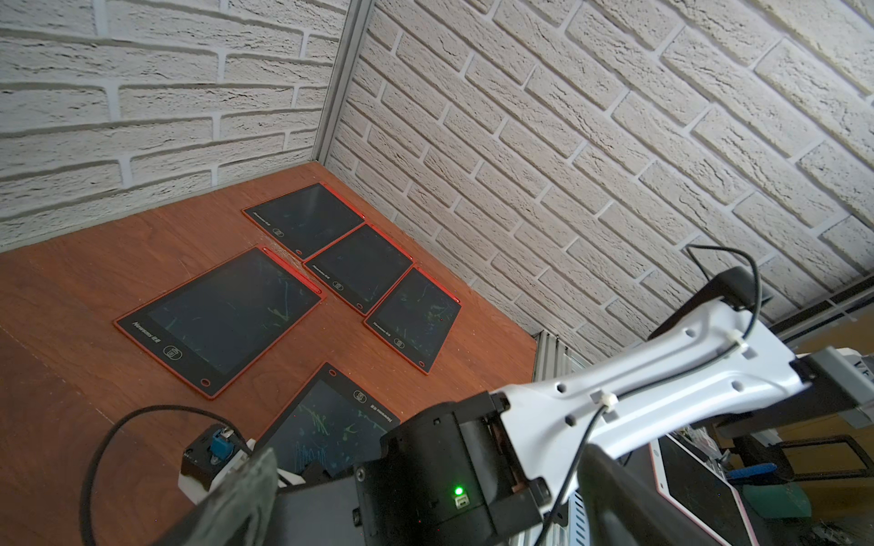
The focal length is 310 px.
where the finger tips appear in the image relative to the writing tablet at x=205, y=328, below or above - below
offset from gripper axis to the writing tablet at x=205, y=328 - left 29.4 cm / down 14.4 cm
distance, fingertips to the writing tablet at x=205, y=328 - 42.3 cm
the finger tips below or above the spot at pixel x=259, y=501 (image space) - above
